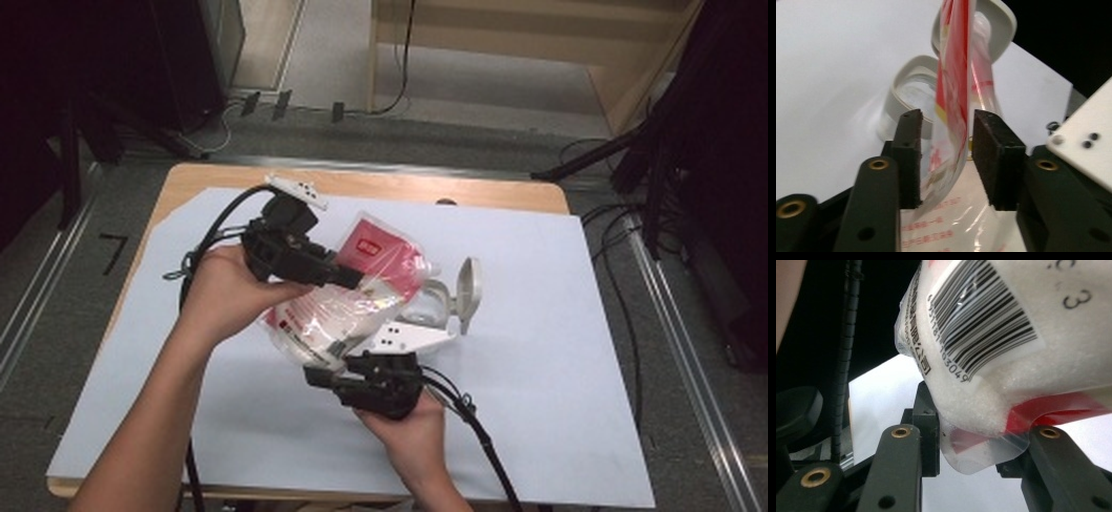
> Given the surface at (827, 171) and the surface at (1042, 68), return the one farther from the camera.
The surface at (1042, 68)
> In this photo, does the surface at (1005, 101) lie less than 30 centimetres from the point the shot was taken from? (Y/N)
N
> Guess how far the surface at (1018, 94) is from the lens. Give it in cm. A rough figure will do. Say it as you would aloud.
Forty-three centimetres
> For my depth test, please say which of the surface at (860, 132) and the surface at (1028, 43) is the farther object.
The surface at (1028, 43)
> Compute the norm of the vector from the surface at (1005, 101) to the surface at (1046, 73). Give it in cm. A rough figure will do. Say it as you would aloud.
Fifteen centimetres
